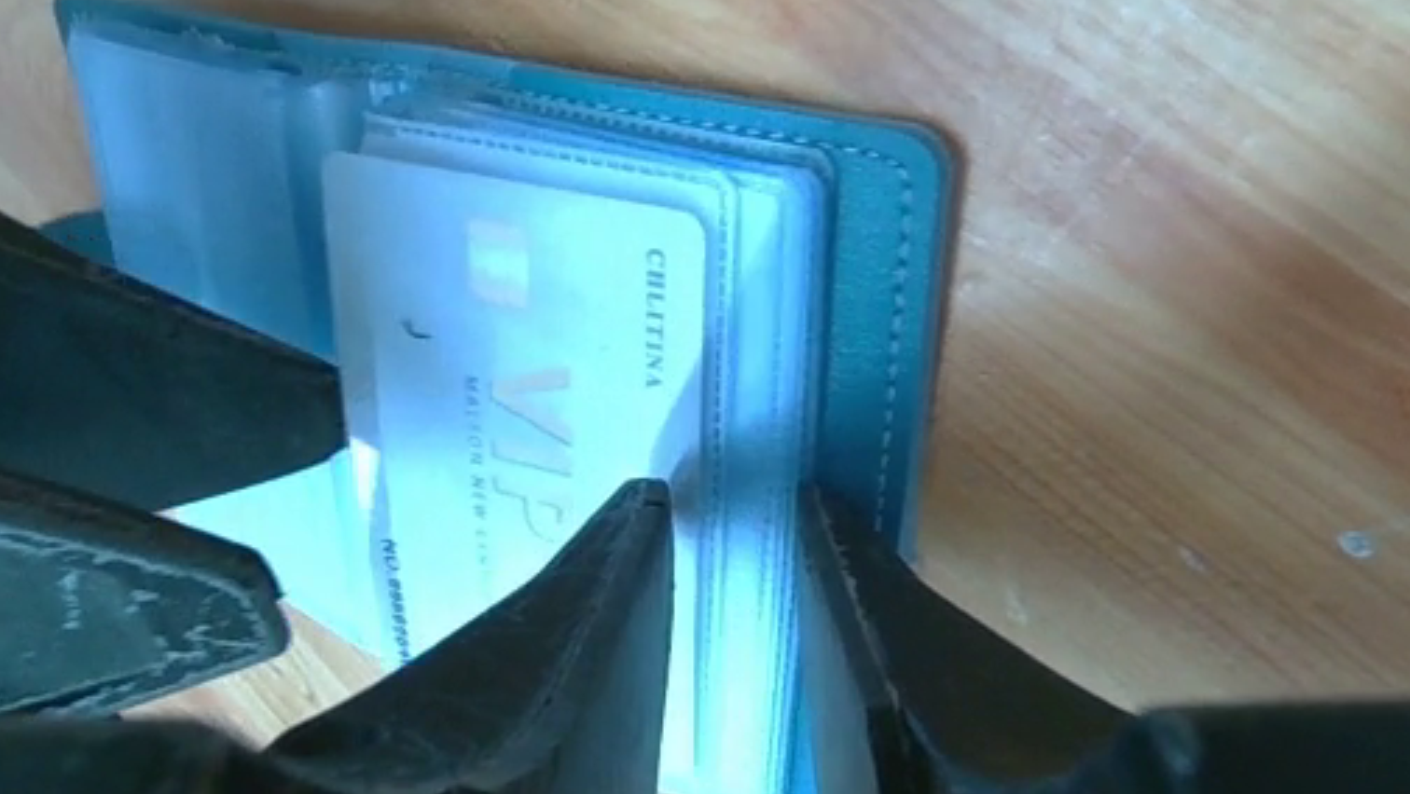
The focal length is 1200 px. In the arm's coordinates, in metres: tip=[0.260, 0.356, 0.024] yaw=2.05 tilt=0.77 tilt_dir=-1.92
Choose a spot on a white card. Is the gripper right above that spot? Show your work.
White card: at (510, 378)
Where the gripper would land: (713, 505)
Gap right in the image: about -0.030 m
Gap up in the image: about 0.012 m
Image right, in the arm's axes = (cos(yaw), sin(yaw)) = (cos(2.05), sin(2.05)) = (-0.461, 0.887)
Image up, in the arm's axes = (-sin(yaw), cos(yaw)) = (-0.887, -0.461)
Move = gap right * image right + gap up * image up = -0.030 * (-0.461, 0.887) + 0.012 * (-0.887, -0.461) = (0.003, -0.032) m
New position = tip + move = (0.260, 0.356) + (0.003, -0.032) = (0.263, 0.324) m
Distance to move = sqrt(0.003^2 + (-0.032)^2) = 0.032 m
Lined up (within 0.02 m)? 0.032 >= 0.02, so no
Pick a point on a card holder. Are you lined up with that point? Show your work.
Card holder: at (891, 303)
Where the gripper would land: (713, 505)
Gap right in the image: about 0.021 m
Gap up in the image: about 0.028 m
Image right, in the arm's axes = (cos(yaw), sin(yaw)) = (cos(2.05), sin(2.05)) = (-0.461, 0.887)
Image up, in the arm's axes = (-sin(yaw), cos(yaw)) = (-0.887, -0.461)
Move = gap right * image right + gap up * image up = 0.021 * (-0.461, 0.887) + 0.028 * (-0.887, -0.461) = (-0.035, 0.006) m
New position = tip + move = (0.260, 0.356) + (-0.035, 0.006) = (0.225, 0.362) m
Distance to move = sqrt((-0.035)^2 + 0.006^2) = 0.036 m
Lined up (within 0.02 m)? 0.036 >= 0.02, so no
